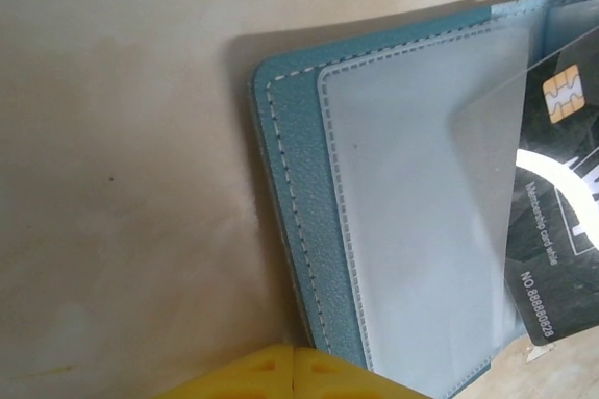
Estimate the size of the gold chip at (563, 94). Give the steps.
Real span ≈ 1.1 cm
Endpoints: (558, 72), (569, 115)
Span in the image = √((569 − 558)² + (115 − 72)²) = 44 px
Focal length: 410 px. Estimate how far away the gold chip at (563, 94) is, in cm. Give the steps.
Distance from the camera = focal length × real span / span in the image = 410 × 1.1 / 44 = 10.3 cm
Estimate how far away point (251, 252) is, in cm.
8.4
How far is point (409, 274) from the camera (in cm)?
10.0
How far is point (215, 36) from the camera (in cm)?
6.8
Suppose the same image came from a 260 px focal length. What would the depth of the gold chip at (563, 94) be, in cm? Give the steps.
Distance from the camera = focal length × real span / span in the image = 260 × 1.1 / 44 = 6.5 cm
